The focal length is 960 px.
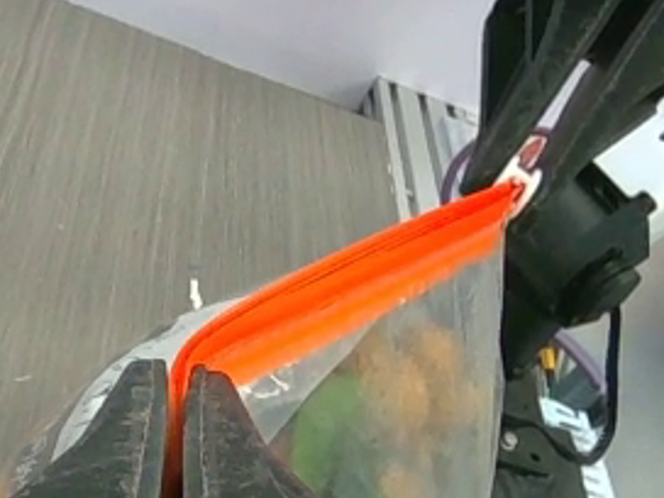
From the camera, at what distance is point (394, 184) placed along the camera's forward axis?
76.9cm

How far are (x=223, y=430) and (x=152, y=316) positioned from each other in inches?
17.35

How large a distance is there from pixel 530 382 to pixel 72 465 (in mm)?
575

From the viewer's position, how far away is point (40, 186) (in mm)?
572

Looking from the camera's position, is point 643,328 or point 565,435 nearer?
point 565,435

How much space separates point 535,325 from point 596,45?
1.128 feet

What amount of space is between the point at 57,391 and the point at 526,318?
0.928ft

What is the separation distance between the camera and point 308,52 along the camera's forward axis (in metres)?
0.861

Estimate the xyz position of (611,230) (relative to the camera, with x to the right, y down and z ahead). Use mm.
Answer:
(151, -10, 556)

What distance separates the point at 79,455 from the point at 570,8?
200 mm

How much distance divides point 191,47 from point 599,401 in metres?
0.445

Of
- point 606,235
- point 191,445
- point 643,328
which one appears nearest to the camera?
point 191,445

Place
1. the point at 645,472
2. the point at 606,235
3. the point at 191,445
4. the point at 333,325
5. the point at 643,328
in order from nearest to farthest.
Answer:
the point at 191,445 → the point at 333,325 → the point at 606,235 → the point at 645,472 → the point at 643,328

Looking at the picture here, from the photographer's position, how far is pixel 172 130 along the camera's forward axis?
2.228ft

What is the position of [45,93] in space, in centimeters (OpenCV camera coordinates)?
(-19.7, -10.7, 63.9)

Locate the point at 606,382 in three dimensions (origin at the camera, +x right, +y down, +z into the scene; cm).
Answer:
(18.4, 9.1, 68.4)

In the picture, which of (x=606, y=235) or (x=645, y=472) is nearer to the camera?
(x=606, y=235)

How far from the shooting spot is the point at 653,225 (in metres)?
0.561

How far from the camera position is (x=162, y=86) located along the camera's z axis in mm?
715

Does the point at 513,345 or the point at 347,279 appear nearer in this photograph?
the point at 347,279

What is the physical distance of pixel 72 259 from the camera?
54.2 cm

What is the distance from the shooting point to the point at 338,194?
723mm

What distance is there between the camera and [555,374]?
2.256 feet
